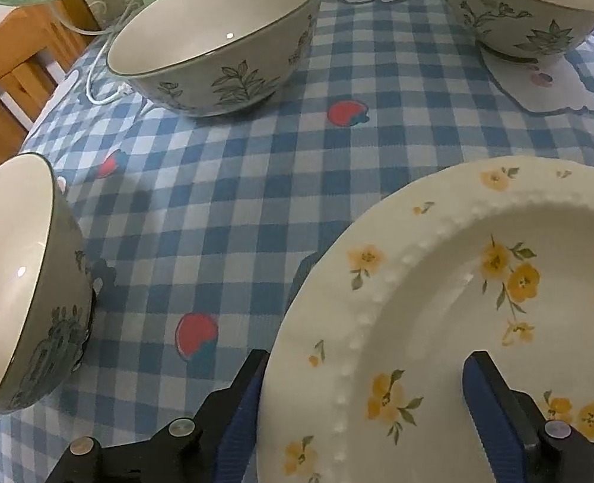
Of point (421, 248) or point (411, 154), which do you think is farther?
point (411, 154)

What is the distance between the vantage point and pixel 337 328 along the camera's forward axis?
4.17 inches

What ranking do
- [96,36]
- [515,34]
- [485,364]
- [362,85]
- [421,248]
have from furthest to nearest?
[96,36]
[362,85]
[515,34]
[421,248]
[485,364]

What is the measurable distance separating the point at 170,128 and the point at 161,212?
0.068m

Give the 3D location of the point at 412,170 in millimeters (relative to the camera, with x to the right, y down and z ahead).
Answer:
(56, -35, 171)

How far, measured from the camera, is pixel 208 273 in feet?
0.557

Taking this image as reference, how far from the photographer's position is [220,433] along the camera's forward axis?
0.077 m

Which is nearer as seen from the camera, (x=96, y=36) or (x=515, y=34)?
(x=515, y=34)

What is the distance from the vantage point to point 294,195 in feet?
0.587

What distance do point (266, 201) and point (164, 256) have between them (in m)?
0.060

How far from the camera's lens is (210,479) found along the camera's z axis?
6.5 centimetres

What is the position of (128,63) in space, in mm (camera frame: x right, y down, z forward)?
(-99, -98, 173)

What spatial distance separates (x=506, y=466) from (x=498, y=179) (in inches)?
4.02

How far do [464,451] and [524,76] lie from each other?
223mm

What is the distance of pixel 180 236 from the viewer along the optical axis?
0.602 ft

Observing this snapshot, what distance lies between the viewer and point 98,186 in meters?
0.219

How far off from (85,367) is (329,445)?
144 millimetres

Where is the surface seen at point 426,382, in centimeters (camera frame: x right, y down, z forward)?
(4.2, 4.7, 10.9)

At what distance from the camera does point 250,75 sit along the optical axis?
160mm

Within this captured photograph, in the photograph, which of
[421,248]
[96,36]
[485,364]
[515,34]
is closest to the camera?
[485,364]

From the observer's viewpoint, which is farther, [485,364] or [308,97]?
[308,97]

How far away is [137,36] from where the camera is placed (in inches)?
7.29
